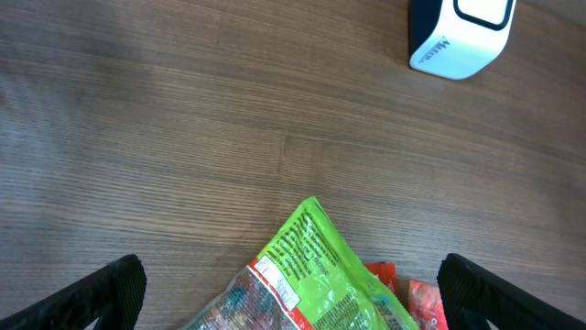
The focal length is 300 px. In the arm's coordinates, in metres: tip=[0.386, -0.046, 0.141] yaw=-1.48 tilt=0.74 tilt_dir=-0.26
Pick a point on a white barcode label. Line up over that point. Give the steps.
White barcode label: at (265, 266)
Where the gripper would land: (233, 250)
Offset right in the picture ~ 0.020 m
Offset up in the picture ~ -0.011 m
Picture right, in the arm's axes = (cos(yaw), sin(yaw)) = (cos(-1.48), sin(-1.48)) = (0.091, -0.996)
Picture up, in the arm's axes = (-sin(yaw), cos(yaw)) = (0.996, 0.091)
Move = offset right * picture right + offset up * picture up = 0.020 * (0.091, -0.996) + (-0.011) * (0.996, 0.091) = (-0.009, -0.021) m
Target = tip + move = (0.386, -0.046) + (-0.009, -0.021) = (0.377, -0.067) m
Distance to move = sqrt((-0.009)**2 + (-0.021)**2) = 0.023 m
Lined up to begin with (within 0.02 m)? 0.023 >= 0.02, so no
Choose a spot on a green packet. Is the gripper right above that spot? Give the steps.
Green packet: at (306, 288)
Where the gripper would land: (233, 250)
Offset right in the picture ~ 0.054 m
Offset up in the picture ~ -0.028 m
Picture right, in the arm's axes = (cos(yaw), sin(yaw)) = (cos(-1.48), sin(-1.48)) = (0.091, -0.996)
Picture up, in the arm's axes = (-sin(yaw), cos(yaw)) = (0.996, 0.091)
Move = offset right * picture right + offset up * picture up = 0.054 * (0.091, -0.996) + (-0.028) * (0.996, 0.091) = (-0.023, -0.056) m
Target = tip + move = (0.386, -0.046) + (-0.023, -0.056) = (0.363, -0.102) m
Distance to move = sqrt((-0.023)**2 + (-0.056)**2) = 0.061 m
Lined up (within 0.02 m)? 0.061 >= 0.02, so no
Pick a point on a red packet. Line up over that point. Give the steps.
Red packet: at (426, 306)
Where the gripper would land: (233, 250)
Offset right in the picture ~ 0.159 m
Offset up in the picture ~ -0.047 m
Picture right, in the arm's axes = (cos(yaw), sin(yaw)) = (cos(-1.48), sin(-1.48)) = (0.091, -0.996)
Picture up, in the arm's axes = (-sin(yaw), cos(yaw)) = (0.996, 0.091)
Move = offset right * picture right + offset up * picture up = 0.159 * (0.091, -0.996) + (-0.047) * (0.996, 0.091) = (-0.032, -0.163) m
Target = tip + move = (0.386, -0.046) + (-0.032, -0.163) = (0.354, -0.209) m
Distance to move = sqrt((-0.032)**2 + (-0.163)**2) = 0.166 m
Lined up to begin with (within 0.02 m)? 0.166 >= 0.02, so no
